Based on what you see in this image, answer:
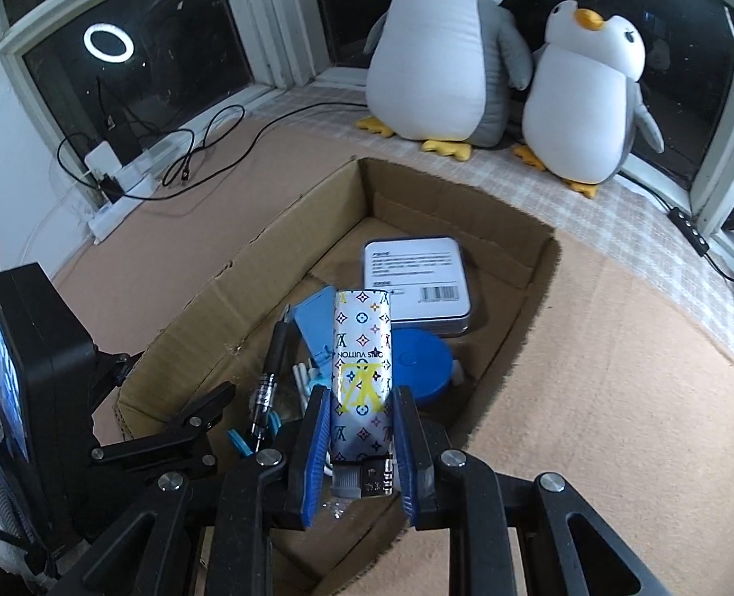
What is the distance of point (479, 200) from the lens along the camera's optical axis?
0.666 ft

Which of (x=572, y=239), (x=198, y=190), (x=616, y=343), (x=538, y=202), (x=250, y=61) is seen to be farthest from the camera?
(x=250, y=61)

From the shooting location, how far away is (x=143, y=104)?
1.238 ft

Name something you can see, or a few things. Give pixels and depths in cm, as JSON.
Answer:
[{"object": "cardboard box", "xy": [443, 193], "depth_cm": 22.0}]

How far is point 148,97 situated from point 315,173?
0.366m

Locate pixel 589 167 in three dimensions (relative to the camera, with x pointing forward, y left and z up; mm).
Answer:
(257, -226, 135)

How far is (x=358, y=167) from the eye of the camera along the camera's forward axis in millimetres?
245

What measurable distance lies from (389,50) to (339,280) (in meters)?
0.274

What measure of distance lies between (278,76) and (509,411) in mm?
644

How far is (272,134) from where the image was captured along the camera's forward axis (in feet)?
1.365

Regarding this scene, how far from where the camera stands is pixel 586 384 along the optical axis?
0.183 metres

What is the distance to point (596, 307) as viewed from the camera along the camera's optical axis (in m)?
0.213

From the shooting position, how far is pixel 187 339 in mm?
190

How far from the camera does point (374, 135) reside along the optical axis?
1.237 ft

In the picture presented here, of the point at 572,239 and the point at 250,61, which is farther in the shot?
the point at 250,61

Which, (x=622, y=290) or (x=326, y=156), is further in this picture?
(x=326, y=156)

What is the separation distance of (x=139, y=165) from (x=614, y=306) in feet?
1.968

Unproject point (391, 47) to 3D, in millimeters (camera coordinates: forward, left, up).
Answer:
(285, -28, 279)
